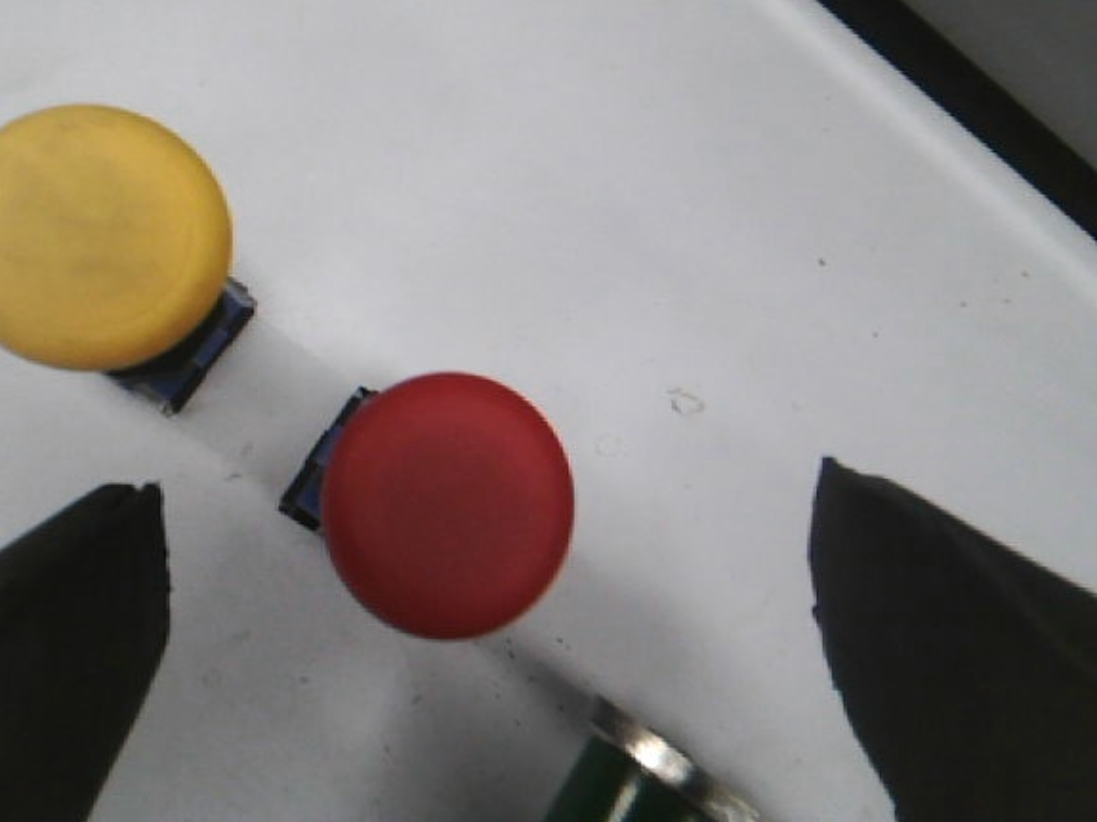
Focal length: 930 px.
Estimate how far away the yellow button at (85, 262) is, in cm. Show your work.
True span ≈ 3.8 cm
Edges: (85, 105), (85, 370)
Apparent span = 370 − 105 = 265 px
Distance from the camera = focal length × true span ÷ apparent span = 930 × 3.8 ÷ 265 = 13.3 cm
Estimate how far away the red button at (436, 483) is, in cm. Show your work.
True span ≈ 3.9 cm
Edges: (388, 389), (508, 623)
Apparent span = √((508 − 388)² + (623 − 389)²) = 263 px
Distance from the camera = focal length × true span ÷ apparent span = 930 × 3.9 ÷ 263 = 13.8 cm
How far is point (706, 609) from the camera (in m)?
0.222
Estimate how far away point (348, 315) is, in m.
0.214
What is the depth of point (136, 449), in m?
0.198
